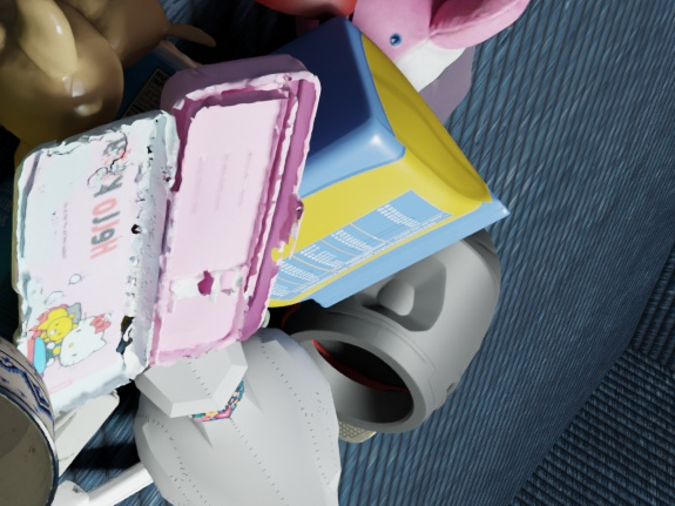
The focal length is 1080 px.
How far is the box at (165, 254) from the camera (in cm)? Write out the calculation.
Opposite edges: (295, 59), (54, 411)
Actual size: about 20.9 cm
Apparent size = sqrt((295 - 54)^2 + (411 - 59)^2) = 427 px
Depth = focal length * actual size / apparent size = 1080 * 20.9 / 427 = 52.9 cm
